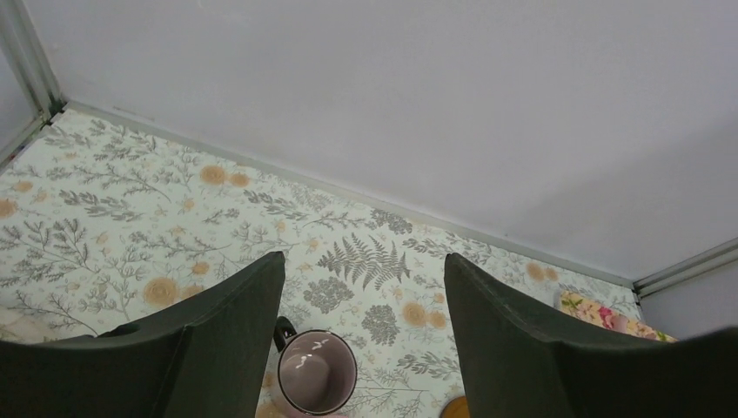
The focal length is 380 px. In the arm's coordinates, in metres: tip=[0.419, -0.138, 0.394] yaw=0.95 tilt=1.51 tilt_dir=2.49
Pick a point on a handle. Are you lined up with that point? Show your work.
Handle: pixel (285, 331)
Spot straight below the gripper: (254, 407)
Error right in the image ~ 0.016 m
Error up in the image ~ 0.073 m
Image right, in the arm's axes = (cos(yaw), sin(yaw)) = (cos(0.95), sin(0.95)) = (0.582, 0.813)
Image up, in the arm's axes = (-sin(yaw), cos(yaw)) = (-0.813, 0.582)
Move = error right * image right + error up * image up = 0.016 * (0.582, 0.813) + 0.073 * (-0.813, 0.582) = (-0.050, 0.055) m
Target = tip + move = (0.419, -0.138) + (-0.050, 0.055) = (0.369, -0.083) m
Distance to move = sqrt((-0.050)**2 + 0.055**2) = 0.074 m
Lined up (within 0.02 m)? 0.074 >= 0.02, so no
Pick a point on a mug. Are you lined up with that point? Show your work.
Mug: pixel (316, 372)
Spot straight below the gripper: (254, 407)
Error right in the image ~ 0.069 m
Error up in the image ~ 0.044 m
Image right, in the arm's axes = (cos(yaw), sin(yaw)) = (cos(0.95), sin(0.95)) = (0.582, 0.813)
Image up, in the arm's axes = (-sin(yaw), cos(yaw)) = (-0.813, 0.582)
Move = error right * image right + error up * image up = 0.069 * (0.582, 0.813) + 0.044 * (-0.813, 0.582) = (0.004, 0.082) m
Target = tip + move = (0.419, -0.138) + (0.004, 0.082) = (0.423, -0.056) m
Distance to move = sqrt(0.004**2 + 0.082**2) = 0.082 m
Lined up (within 0.02 m)? 0.082 >= 0.02, so no
